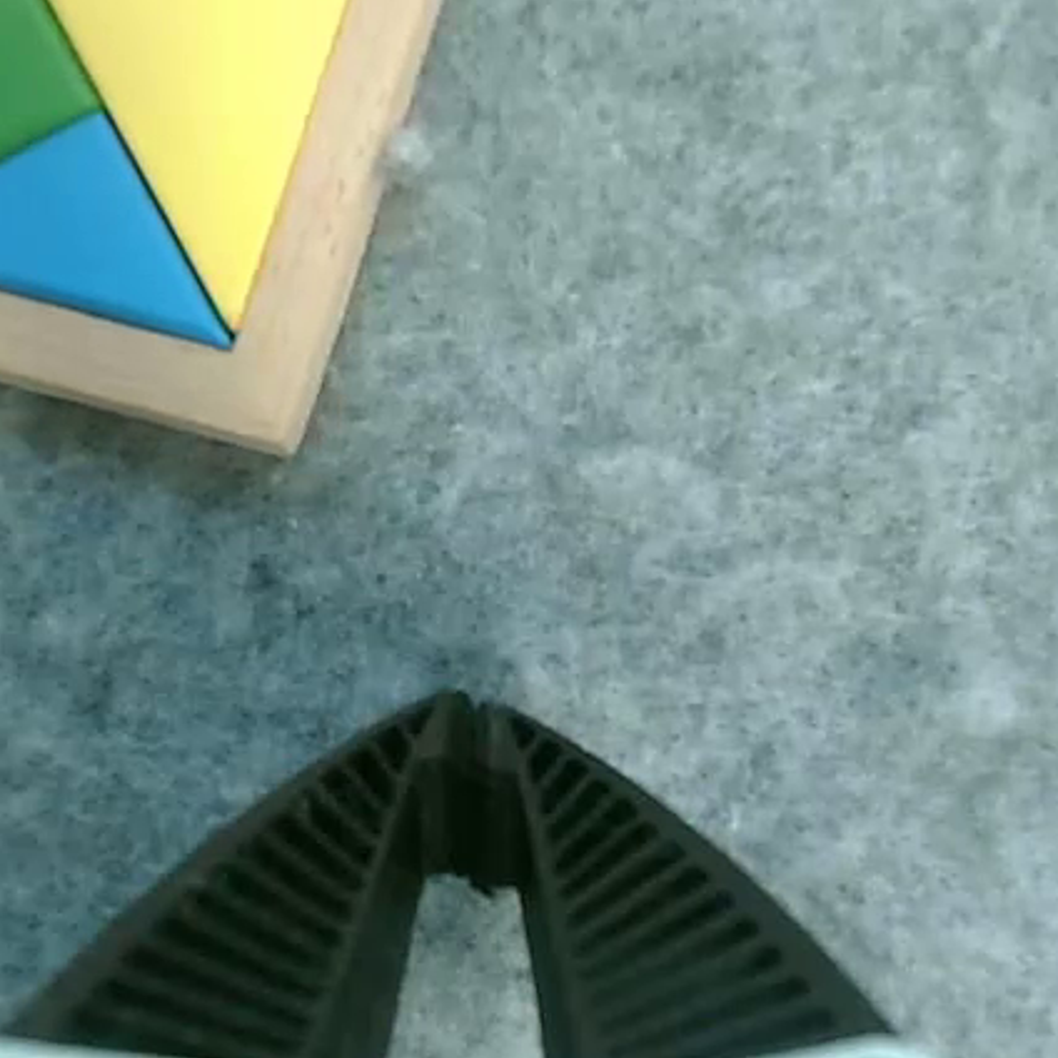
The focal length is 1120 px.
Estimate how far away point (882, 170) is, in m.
0.144
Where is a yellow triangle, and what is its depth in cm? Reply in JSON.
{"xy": [203, 21], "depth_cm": 13.6}
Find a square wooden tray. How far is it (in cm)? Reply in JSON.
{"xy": [248, 395], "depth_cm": 12.9}
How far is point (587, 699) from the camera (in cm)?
13.2
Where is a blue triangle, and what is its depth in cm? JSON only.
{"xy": [58, 225], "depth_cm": 13.1}
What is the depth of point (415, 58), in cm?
14.1
